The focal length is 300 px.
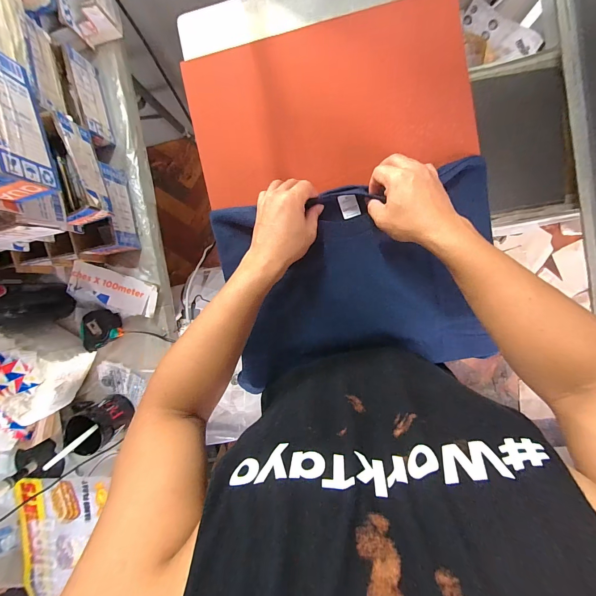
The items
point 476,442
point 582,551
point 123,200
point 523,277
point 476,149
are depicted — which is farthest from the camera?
point 123,200

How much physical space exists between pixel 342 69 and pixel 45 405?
0.779 metres

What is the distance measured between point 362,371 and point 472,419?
0.135 metres

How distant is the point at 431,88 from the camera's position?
1.378ft

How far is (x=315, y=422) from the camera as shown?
0.276 metres

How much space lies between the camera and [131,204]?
0.620 metres

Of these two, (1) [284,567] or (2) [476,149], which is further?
(2) [476,149]

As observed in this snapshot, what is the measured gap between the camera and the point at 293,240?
37.3cm

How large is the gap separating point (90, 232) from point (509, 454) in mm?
722

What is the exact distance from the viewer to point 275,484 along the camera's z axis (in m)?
0.214

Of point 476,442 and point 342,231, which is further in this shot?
point 342,231

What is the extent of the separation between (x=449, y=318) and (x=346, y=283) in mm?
161

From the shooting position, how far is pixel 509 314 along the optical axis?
31.3 centimetres

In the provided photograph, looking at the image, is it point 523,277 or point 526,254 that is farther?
point 526,254

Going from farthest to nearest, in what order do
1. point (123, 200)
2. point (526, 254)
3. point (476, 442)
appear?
point (526, 254) → point (123, 200) → point (476, 442)

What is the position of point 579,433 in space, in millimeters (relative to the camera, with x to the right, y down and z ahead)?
(240, 116, 259)

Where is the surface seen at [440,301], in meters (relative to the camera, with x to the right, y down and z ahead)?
(0.210, 0.006, 0.446)

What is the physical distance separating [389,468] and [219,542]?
12.4 cm

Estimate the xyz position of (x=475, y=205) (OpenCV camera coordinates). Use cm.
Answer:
(25.2, -13.1, 43.1)

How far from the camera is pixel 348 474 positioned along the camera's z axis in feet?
0.710

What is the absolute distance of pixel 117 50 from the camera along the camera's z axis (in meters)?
0.599

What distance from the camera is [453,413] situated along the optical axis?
10.12 inches

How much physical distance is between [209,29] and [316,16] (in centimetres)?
16.3
